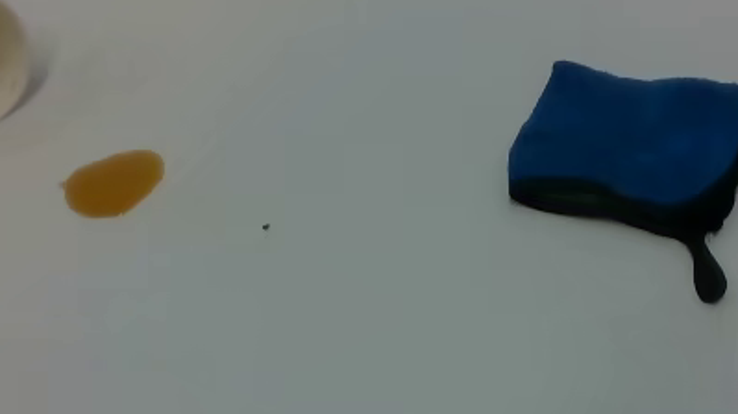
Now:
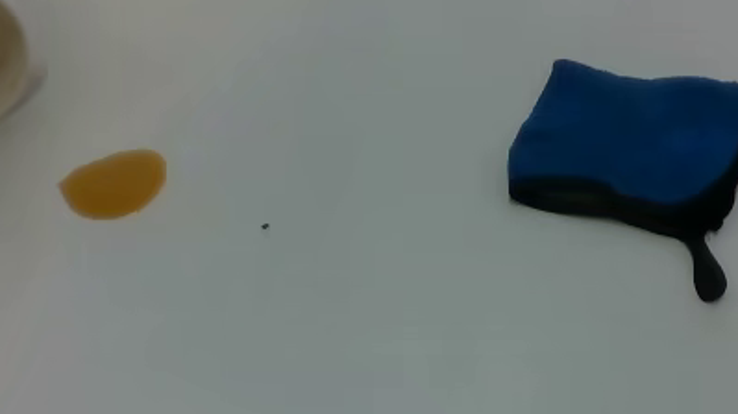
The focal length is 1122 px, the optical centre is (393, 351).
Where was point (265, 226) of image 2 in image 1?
[265, 227]
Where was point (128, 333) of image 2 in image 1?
[128, 333]
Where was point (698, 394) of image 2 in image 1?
[698, 395]
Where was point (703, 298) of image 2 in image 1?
[704, 299]
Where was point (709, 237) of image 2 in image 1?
[709, 238]
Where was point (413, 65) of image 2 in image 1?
[413, 66]
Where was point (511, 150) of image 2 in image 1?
[511, 152]
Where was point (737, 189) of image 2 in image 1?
[737, 190]
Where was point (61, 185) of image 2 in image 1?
[62, 185]
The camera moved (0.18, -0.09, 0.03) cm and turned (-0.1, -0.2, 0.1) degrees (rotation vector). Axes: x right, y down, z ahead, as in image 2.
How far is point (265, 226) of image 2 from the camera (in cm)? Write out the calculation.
In image 1: (265, 227)
Lens distortion: small
Corrected for the turn = (265, 227) rotated by (0.1, 0.2, -0.1) degrees = (269, 225)
Shift in x = 269 - 265 = 4 px, too small to triangulate
Depth: about 60.4 cm
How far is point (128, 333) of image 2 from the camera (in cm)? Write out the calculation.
In image 1: (128, 333)
Lens distortion: small
Corrected for the turn = (128, 333) rotated by (0.1, 0.2, -0.1) degrees = (132, 332)
Shift in x = 132 - 128 = 4 px, too small to triangulate
Depth: about 57.4 cm
